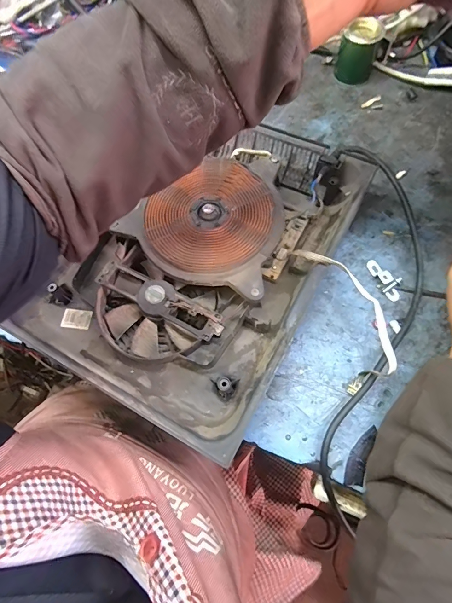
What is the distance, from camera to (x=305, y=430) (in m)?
0.34

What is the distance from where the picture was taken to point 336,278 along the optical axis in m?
0.39

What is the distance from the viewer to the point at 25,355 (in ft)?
3.70

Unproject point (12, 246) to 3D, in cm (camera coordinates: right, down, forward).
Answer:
(-12.4, -3.2, 20.5)

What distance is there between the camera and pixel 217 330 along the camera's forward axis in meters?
0.34

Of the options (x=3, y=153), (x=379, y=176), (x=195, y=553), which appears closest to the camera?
(x=3, y=153)

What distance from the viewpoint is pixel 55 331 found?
1.201 ft

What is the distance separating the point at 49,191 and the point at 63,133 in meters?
0.04

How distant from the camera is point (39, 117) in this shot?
20.6 cm

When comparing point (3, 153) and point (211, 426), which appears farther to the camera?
point (211, 426)

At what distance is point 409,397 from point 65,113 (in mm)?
328

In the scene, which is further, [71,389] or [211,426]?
[71,389]

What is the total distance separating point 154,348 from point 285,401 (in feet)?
0.46

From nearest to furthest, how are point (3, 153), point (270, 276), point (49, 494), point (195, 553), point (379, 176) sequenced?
1. point (3, 153)
2. point (49, 494)
3. point (195, 553)
4. point (270, 276)
5. point (379, 176)

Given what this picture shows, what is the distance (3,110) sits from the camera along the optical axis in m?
0.20

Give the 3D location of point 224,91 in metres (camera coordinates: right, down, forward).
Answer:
(-0.001, -0.127, 0.214)

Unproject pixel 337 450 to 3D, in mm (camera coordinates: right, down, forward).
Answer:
(103, 138, 327)

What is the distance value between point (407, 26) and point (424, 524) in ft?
2.07

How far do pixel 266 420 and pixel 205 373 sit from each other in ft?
0.24

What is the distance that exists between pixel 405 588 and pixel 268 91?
342mm

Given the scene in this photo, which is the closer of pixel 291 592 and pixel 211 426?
pixel 211 426

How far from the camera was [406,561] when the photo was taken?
0.25 meters

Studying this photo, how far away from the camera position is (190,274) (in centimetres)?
34.9
